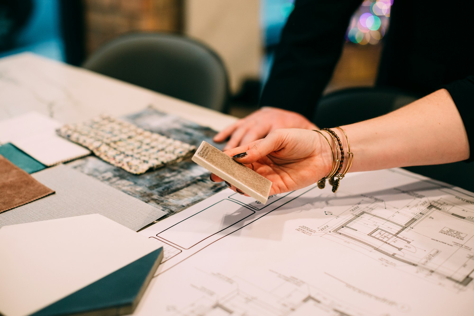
> depth from camera for the speckled tweed fabric swatch seen at [126, 144]
about 75.7 cm
> The beaded bracelet seen at [336, 175], length end to end?
about 7.2 cm
> Figure out the length of the gold bangle bracelet seen at [333, 168].
about 6.1 cm
